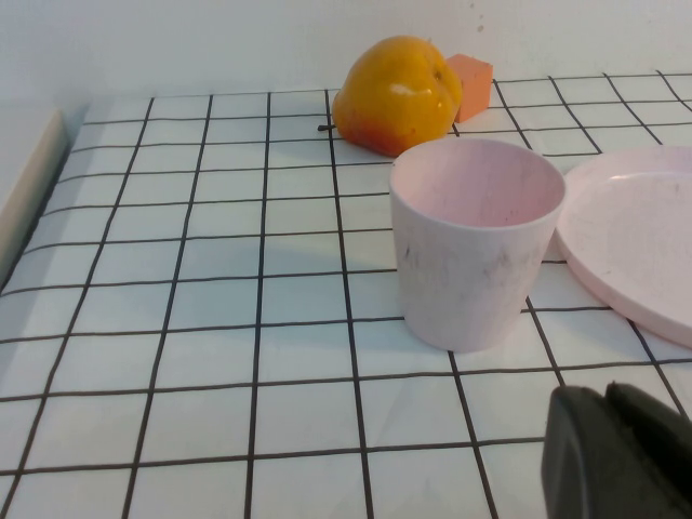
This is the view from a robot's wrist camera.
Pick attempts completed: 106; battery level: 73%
Question: So how far away from us is pixel <300, 76> in this picture? Answer in centimetres.
Answer: 55.7

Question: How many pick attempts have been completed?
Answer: 106 pick attempts have been completed.

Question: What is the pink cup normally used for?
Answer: Holding drinks

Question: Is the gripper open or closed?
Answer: Can't tell; it's only partly in view

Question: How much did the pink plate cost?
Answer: Can't tell from the photo

